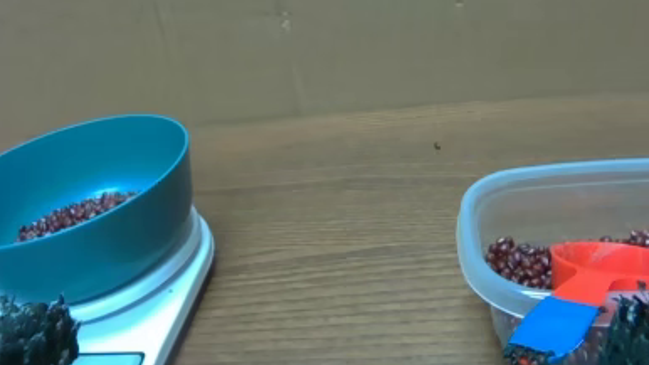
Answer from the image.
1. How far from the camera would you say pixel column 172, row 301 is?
36.5 centimetres
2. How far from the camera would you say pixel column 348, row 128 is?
59.6 centimetres
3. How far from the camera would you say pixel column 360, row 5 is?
57.2 centimetres
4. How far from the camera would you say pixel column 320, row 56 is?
60.9 centimetres
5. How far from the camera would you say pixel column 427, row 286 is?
36.8 centimetres
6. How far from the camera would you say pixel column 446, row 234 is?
41.1 centimetres
